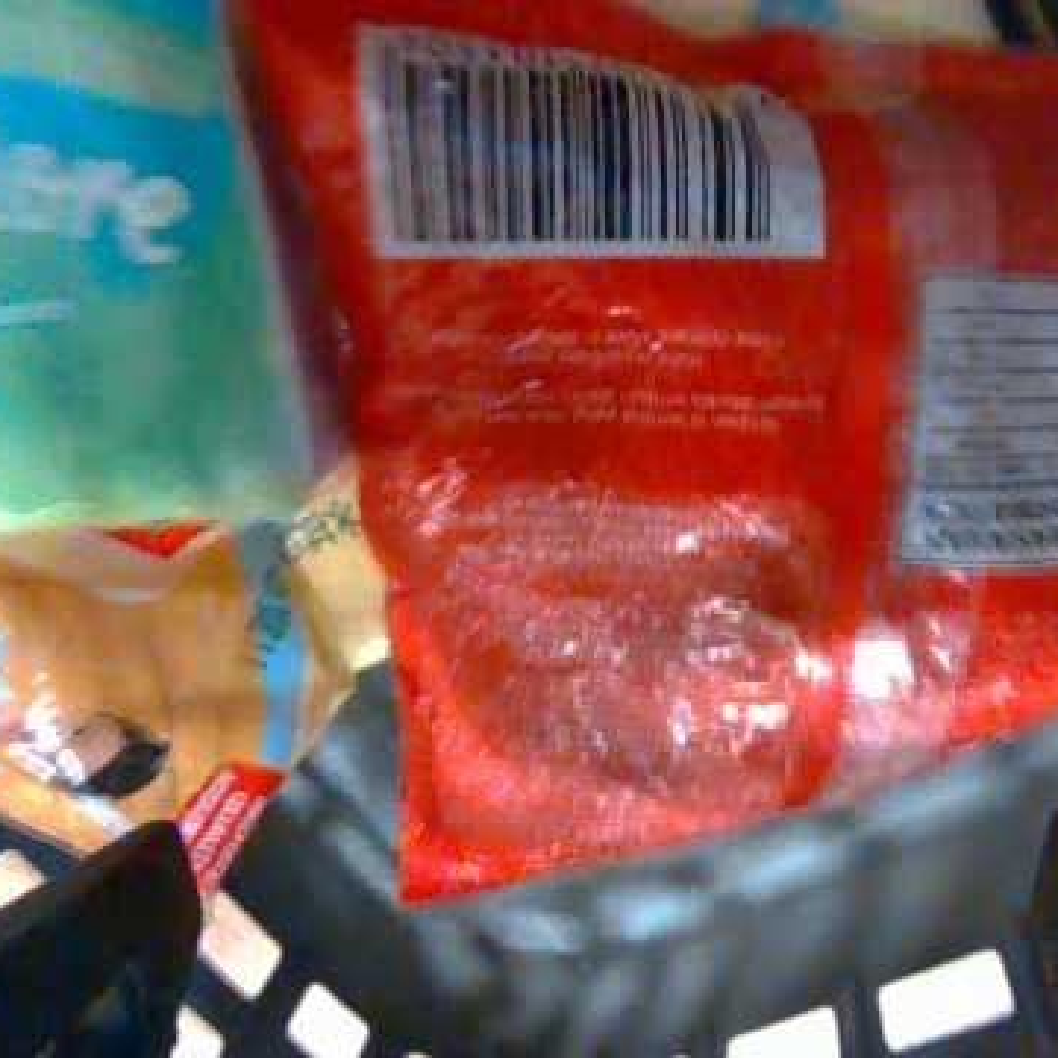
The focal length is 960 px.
**Interpolating halfway from the white label at 1021,415 toward the barcode at 551,151, is the new point to the right or left of where you started?**
left

**Scanning the photo from top to bottom, do you reach the barcode at 551,151 after the white label at 1021,415?**
no

**Sweeping the gripper from the image's right edge toward its left edge, which object does it meet first, the barcode at 551,151 or the white label at 1021,415?**
the white label

